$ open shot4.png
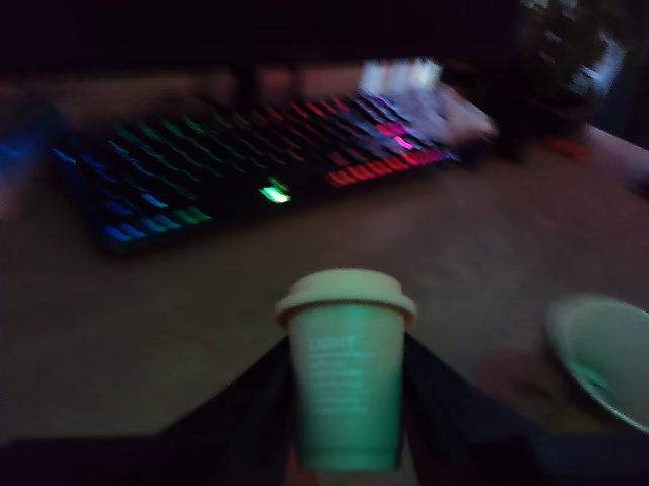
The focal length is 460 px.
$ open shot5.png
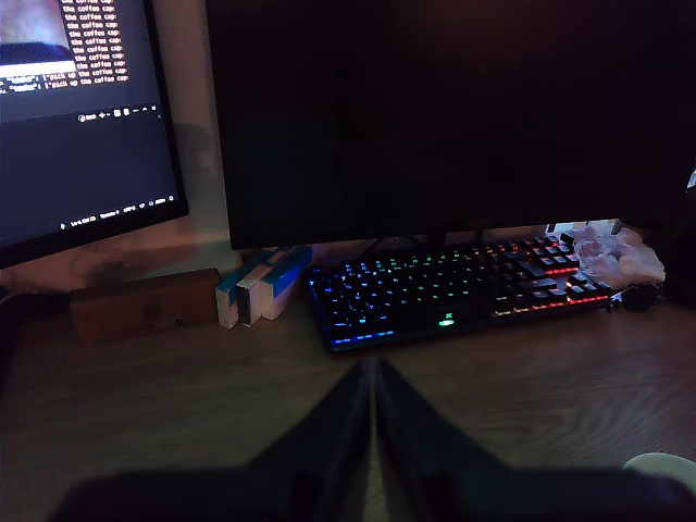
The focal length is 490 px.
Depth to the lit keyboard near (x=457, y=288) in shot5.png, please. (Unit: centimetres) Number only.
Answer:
57.2
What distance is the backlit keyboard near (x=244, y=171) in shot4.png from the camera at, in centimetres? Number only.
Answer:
37.7
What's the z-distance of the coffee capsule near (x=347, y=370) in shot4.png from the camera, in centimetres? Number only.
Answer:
10.1
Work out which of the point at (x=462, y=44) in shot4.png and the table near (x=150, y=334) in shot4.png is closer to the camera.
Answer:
table near (x=150, y=334) in shot4.png
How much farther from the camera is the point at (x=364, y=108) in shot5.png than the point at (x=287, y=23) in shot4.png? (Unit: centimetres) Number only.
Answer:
9.2
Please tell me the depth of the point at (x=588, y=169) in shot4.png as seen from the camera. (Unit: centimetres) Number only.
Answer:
58.2
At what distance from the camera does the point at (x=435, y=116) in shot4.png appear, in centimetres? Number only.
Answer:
56.3
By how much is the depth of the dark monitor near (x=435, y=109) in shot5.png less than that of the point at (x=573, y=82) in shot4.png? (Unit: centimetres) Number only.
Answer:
18.6
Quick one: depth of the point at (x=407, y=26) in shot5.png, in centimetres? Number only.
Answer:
42.2
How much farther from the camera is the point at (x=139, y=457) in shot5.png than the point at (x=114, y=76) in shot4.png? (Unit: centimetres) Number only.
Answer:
9.5
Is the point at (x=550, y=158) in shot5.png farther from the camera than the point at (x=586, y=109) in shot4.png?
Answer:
no
